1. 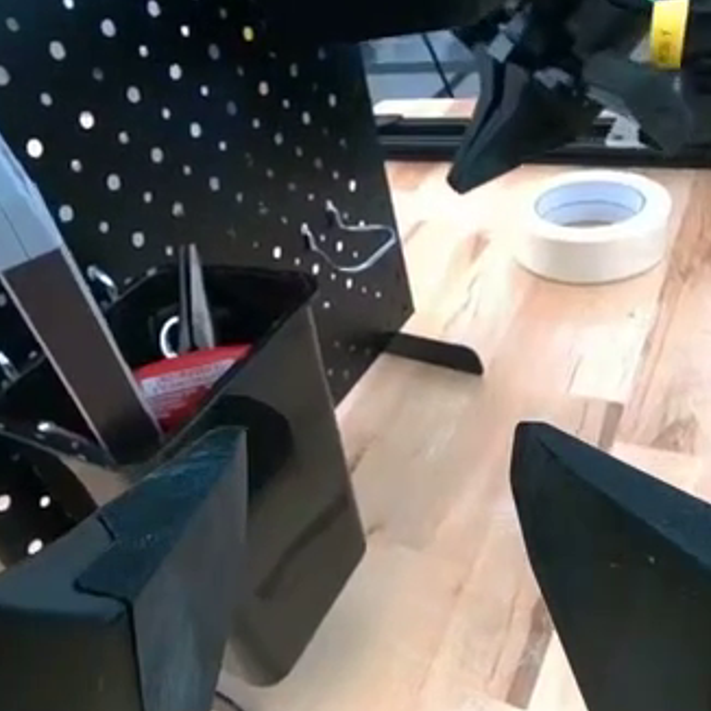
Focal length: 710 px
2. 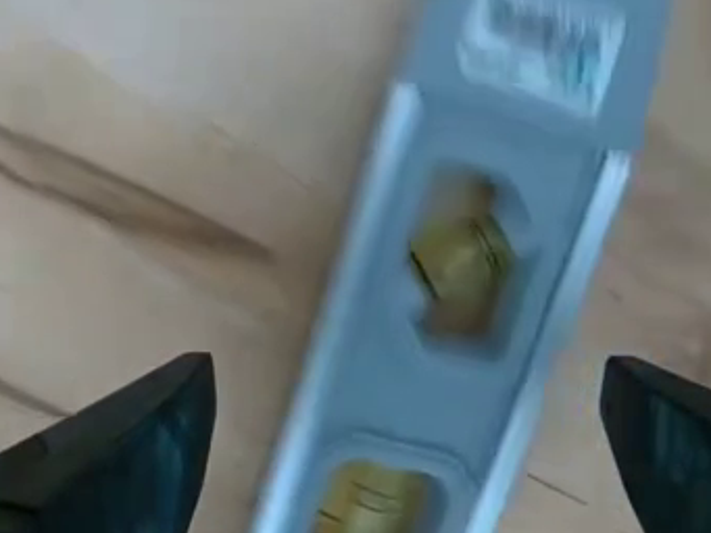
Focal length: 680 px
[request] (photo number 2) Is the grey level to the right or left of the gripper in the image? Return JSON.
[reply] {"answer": "right"}
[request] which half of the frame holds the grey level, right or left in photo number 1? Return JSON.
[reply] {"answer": "left"}
